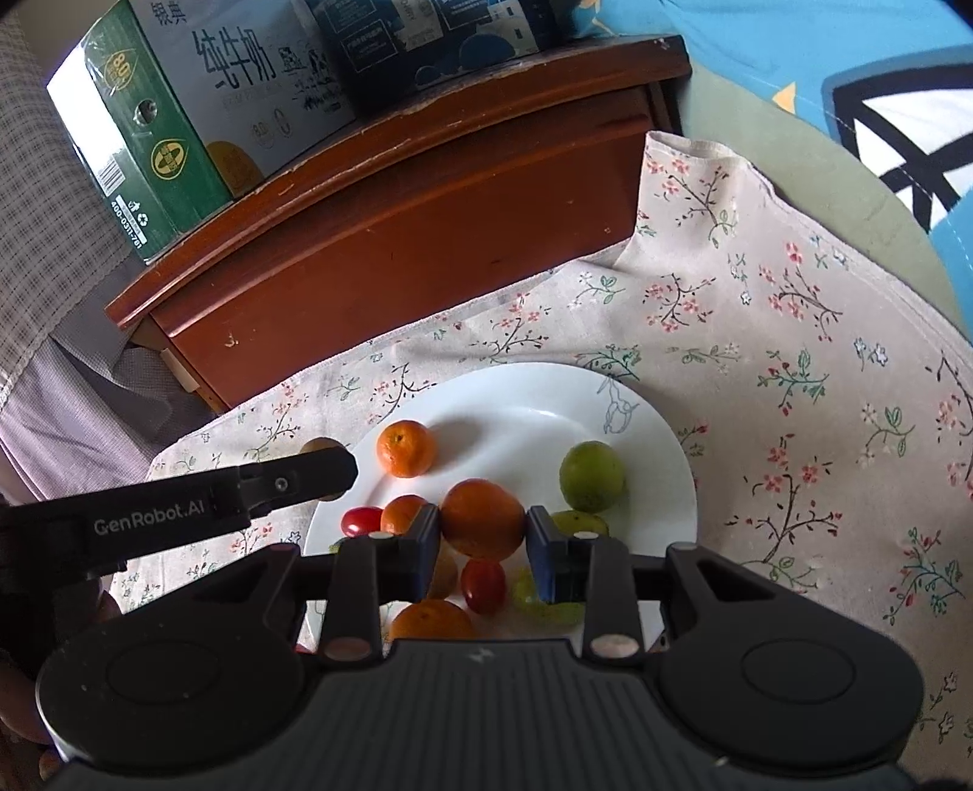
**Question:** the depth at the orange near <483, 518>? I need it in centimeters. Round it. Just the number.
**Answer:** 13

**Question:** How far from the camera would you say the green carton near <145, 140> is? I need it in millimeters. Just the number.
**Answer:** 207

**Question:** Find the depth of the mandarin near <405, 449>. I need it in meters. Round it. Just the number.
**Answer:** 0.24

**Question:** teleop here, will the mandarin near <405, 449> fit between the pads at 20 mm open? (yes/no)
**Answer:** no

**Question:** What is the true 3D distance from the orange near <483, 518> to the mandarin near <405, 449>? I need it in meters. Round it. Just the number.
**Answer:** 0.12

